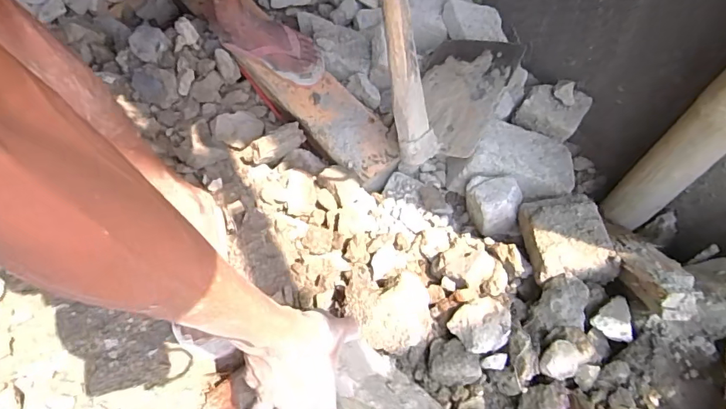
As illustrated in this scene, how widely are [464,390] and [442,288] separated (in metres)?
0.148

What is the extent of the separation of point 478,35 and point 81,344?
2.804 ft

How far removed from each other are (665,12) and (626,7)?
0.069 m

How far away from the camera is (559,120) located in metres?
0.783

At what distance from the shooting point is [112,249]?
219 mm

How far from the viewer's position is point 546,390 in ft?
1.735

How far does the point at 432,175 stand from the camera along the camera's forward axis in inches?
31.85

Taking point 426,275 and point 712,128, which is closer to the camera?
point 712,128

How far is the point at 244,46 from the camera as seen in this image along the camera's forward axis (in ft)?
2.916

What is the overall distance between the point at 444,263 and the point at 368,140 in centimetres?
29.5

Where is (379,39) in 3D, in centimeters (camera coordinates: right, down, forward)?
(3.2, -32.7, 92.1)

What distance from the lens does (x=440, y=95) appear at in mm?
833

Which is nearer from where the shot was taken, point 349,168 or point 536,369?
point 536,369

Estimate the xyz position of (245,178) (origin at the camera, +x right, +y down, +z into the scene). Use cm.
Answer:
(-21.2, -4.7, 84.2)

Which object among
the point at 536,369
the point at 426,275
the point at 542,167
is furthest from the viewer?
the point at 542,167

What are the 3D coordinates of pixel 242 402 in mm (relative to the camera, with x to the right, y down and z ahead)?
(-149, 245, 578)

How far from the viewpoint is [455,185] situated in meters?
0.786

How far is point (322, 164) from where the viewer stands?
0.890m

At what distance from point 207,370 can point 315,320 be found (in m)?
0.299

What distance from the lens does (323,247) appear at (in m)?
0.705

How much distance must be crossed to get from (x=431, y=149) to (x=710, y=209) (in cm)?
42.0

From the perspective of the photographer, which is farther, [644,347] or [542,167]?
[542,167]

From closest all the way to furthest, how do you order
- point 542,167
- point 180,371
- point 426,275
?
point 180,371 < point 426,275 < point 542,167
